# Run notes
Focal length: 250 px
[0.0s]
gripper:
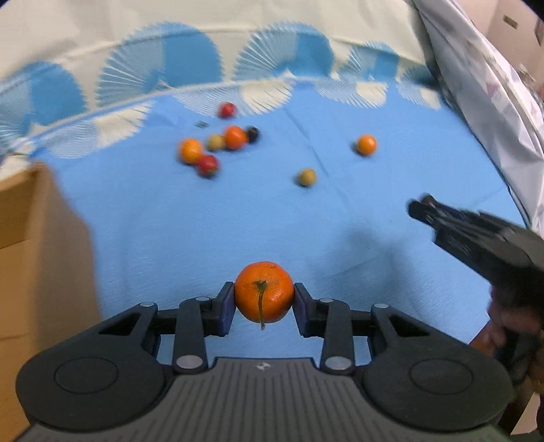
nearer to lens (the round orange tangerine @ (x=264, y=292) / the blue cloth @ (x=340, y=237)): the round orange tangerine
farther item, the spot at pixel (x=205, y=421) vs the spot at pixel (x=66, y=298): the spot at pixel (x=66, y=298)
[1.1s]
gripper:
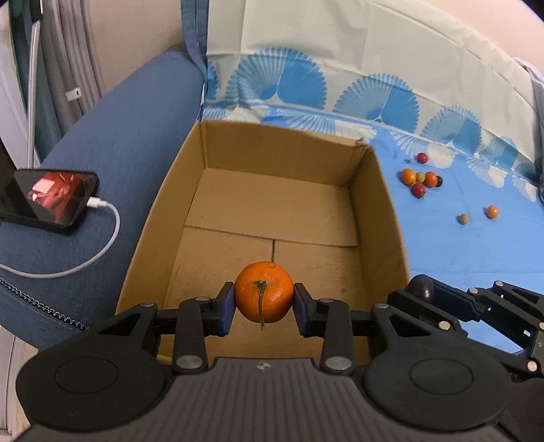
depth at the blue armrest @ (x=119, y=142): 29.6 cm
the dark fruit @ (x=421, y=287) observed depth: 14.1 cm
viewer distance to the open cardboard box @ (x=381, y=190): 33.1 cm
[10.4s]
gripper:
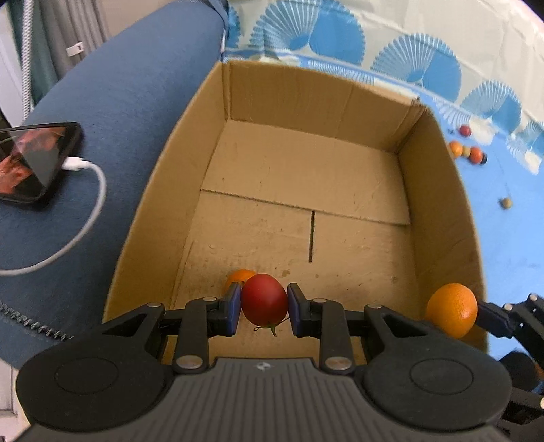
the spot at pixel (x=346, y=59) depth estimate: 48.0 cm
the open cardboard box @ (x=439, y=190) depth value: 24.1 cm
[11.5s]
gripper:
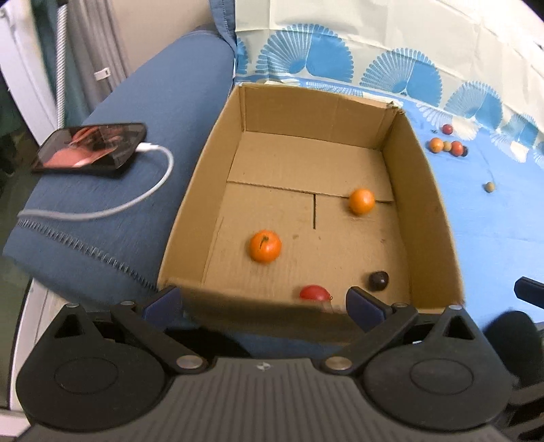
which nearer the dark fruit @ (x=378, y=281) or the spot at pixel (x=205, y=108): the dark fruit @ (x=378, y=281)
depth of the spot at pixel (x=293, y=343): 29.1 cm
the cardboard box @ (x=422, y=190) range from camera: 29.1 cm
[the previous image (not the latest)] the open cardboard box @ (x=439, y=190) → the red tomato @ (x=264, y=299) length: 24.4 cm
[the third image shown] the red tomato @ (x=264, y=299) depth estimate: 13.0 cm
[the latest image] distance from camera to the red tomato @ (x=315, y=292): 26.5 cm
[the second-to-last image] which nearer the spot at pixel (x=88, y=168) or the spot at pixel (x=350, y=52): the spot at pixel (x=88, y=168)
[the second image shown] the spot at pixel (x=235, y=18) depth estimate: 45.8 cm
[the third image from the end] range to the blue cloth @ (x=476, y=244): 43.5 cm
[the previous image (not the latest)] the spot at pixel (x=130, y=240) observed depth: 15.2 cm
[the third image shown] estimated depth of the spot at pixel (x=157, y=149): 23.3 cm
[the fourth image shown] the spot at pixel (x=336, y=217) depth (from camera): 35.7 cm
